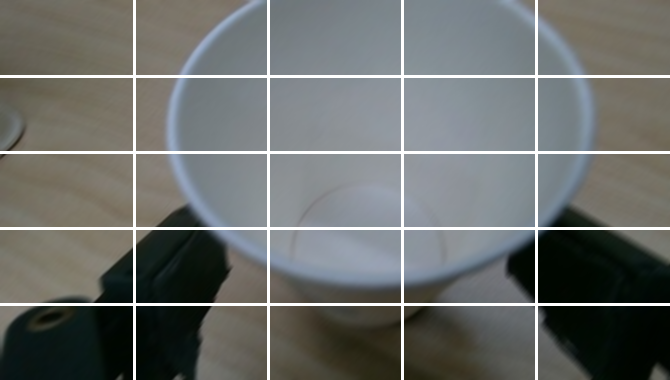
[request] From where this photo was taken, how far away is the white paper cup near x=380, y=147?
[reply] 103 mm
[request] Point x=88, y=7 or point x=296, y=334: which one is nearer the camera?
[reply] point x=296, y=334
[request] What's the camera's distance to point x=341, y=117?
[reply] 107 mm
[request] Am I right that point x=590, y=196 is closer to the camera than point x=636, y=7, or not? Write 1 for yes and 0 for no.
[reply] 1
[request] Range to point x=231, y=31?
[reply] 68 mm
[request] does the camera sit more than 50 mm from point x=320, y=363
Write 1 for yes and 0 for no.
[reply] 1
